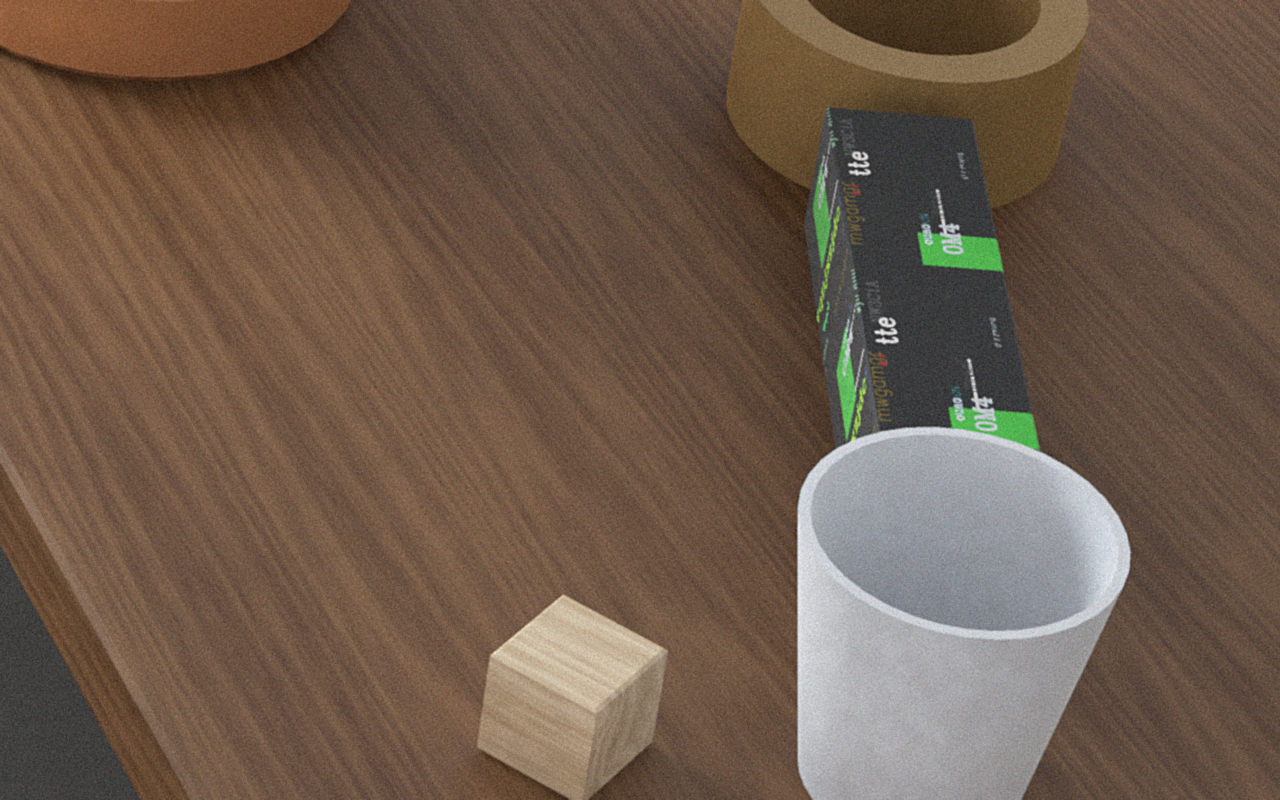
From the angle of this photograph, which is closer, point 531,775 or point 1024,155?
point 531,775

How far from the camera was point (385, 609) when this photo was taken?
1.108 metres

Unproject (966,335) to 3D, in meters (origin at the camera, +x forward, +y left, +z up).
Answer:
(1.166, -0.090, 0.018)

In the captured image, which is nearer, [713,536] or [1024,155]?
[713,536]

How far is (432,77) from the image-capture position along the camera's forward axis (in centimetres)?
131.6

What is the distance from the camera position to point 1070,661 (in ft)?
3.364

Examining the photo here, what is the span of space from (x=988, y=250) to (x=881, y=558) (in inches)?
5.96

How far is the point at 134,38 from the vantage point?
50.35 inches

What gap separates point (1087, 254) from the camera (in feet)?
4.216

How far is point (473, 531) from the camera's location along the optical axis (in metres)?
1.139

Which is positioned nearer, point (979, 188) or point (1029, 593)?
point (1029, 593)

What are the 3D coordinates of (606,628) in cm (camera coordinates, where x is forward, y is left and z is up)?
(106.3, 0.8, -5.7)

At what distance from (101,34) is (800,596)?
34.8 centimetres

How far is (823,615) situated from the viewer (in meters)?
1.027

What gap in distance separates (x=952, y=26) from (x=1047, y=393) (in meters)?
0.173

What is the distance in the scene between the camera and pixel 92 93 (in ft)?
4.212

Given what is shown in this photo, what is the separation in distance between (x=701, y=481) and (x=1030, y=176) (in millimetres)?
192
